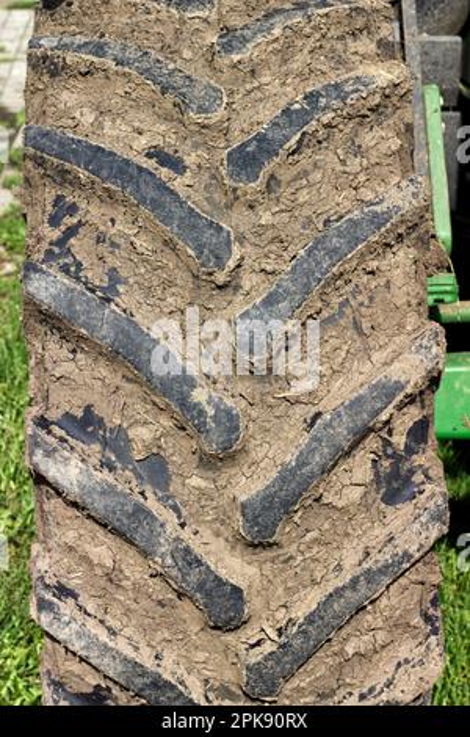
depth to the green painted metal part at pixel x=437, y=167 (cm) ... 296.8
